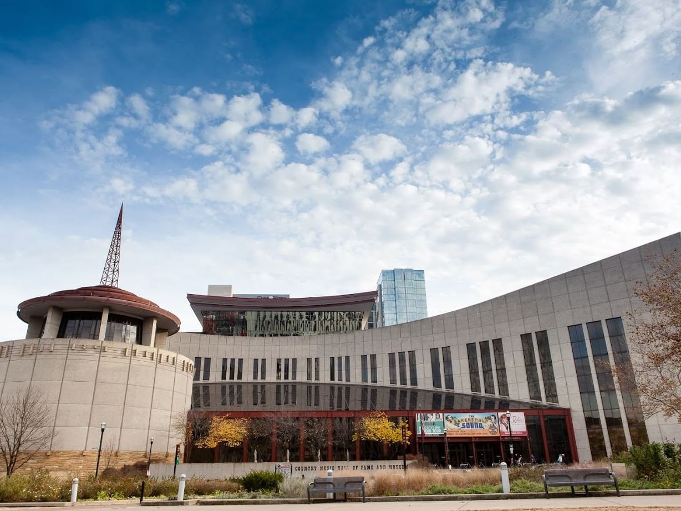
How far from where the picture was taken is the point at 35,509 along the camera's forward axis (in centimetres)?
2167

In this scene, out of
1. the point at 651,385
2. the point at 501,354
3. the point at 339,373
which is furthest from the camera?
the point at 339,373

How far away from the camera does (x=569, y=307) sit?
52781 mm

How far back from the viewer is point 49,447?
38812 mm

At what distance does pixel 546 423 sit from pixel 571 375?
5997 mm

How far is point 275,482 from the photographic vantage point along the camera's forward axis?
86.2 ft

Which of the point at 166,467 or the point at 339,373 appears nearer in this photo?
the point at 166,467

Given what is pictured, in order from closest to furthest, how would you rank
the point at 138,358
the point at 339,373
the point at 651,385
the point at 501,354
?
the point at 651,385
the point at 138,358
the point at 501,354
the point at 339,373

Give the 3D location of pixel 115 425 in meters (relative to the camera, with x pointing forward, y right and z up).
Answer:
(41.50, -18.44, -13.92)

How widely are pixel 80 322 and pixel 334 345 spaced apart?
35.7 m

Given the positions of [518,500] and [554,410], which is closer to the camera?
[518,500]

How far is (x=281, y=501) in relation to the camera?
21.7 metres

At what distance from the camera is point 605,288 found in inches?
1982

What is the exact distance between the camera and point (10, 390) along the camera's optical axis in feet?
133

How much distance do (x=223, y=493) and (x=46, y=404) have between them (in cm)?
2140

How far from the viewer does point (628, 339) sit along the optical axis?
47688mm

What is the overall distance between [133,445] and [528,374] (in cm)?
3958

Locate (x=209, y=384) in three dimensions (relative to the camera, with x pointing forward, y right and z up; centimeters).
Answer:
(6662, -1722, -1689)

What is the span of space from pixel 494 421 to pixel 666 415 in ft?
66.0

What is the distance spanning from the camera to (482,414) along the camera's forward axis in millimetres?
47188

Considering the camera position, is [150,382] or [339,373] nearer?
[150,382]

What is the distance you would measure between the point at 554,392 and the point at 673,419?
10.6m

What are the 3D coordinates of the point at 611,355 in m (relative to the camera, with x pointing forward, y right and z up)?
(48.47, 25.87, -9.59)
